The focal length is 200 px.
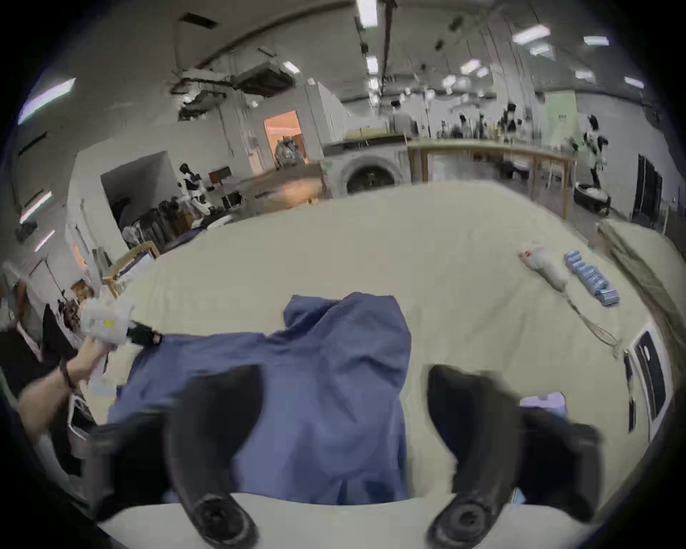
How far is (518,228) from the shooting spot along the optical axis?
14.70 inches

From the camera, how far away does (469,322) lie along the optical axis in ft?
0.782

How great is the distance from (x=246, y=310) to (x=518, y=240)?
610 millimetres

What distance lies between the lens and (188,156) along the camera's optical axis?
3.745 meters

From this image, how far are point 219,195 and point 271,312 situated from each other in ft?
19.315

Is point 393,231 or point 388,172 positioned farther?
point 388,172

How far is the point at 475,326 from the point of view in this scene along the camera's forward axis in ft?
0.757

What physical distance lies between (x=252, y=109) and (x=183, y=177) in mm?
3828

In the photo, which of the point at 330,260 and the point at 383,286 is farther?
the point at 330,260

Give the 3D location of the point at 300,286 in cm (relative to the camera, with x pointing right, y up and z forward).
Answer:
(-8.6, -2.3, 40.3)

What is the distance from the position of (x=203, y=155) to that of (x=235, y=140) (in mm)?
1079

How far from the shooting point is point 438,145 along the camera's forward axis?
1091mm

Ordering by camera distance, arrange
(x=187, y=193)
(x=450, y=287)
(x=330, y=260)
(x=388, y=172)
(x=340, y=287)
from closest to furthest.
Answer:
1. (x=450, y=287)
2. (x=340, y=287)
3. (x=330, y=260)
4. (x=388, y=172)
5. (x=187, y=193)

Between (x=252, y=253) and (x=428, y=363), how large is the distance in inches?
22.42

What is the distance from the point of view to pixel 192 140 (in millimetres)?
3758

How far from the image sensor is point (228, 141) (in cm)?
461.1

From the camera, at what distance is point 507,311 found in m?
0.227

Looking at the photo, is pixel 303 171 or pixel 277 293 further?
pixel 303 171

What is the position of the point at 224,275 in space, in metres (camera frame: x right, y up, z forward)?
(-0.345, -0.001, 0.530)

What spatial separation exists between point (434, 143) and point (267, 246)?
1260mm

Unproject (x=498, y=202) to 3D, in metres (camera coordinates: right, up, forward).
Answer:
(0.514, 0.240, 0.517)

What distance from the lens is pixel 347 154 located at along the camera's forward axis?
121.6 cm

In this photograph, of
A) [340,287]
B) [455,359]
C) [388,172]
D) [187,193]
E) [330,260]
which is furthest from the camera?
[187,193]
